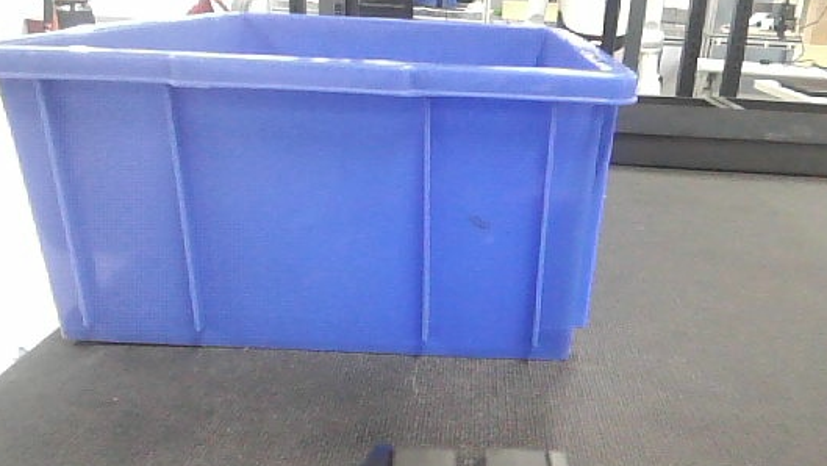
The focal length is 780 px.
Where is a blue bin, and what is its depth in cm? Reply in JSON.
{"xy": [315, 200], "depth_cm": 42.8}
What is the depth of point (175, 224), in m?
0.433
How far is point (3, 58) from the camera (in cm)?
37.9
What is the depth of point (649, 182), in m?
0.946
